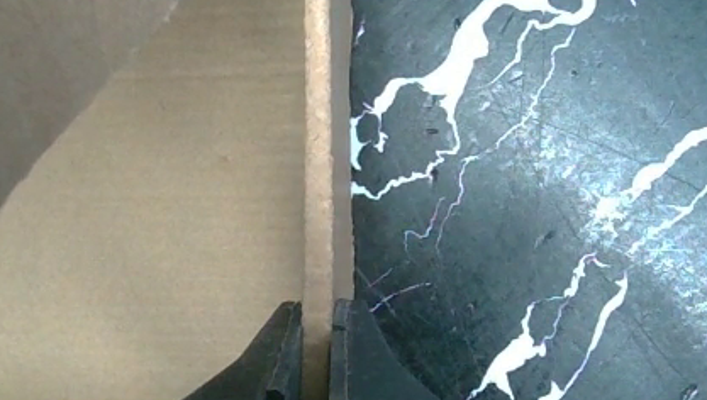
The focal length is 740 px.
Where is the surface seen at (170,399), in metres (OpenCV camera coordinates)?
(-0.047, 0.051, 0.188)

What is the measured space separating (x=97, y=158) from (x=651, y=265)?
0.457ft

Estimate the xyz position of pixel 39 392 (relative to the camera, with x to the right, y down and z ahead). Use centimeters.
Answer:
(-8.4, 5.1, 19.4)

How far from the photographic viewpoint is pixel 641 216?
170 mm

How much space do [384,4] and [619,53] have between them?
57mm

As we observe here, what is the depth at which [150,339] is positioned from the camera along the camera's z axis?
18.8 cm

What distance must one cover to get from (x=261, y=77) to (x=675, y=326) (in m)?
0.12

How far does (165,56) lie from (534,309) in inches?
4.37

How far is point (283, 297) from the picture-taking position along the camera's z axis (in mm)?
181

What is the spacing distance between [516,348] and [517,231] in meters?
0.03

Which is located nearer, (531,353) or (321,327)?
(321,327)

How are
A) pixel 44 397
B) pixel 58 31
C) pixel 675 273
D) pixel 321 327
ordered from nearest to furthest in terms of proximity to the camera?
pixel 58 31
pixel 321 327
pixel 675 273
pixel 44 397

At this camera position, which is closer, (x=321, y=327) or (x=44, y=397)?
(x=321, y=327)

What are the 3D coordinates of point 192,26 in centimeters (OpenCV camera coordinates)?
(-4.1, -4.4, 18.7)

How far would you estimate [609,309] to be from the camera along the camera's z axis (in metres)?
0.17

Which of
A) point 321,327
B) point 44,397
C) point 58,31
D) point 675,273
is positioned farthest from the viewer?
point 44,397

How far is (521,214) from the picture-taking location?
0.18m

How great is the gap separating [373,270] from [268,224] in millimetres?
28

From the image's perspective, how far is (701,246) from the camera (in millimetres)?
167

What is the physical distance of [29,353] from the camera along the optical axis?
0.637 feet

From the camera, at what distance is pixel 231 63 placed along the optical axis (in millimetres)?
185

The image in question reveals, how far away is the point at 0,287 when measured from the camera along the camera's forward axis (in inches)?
7.67
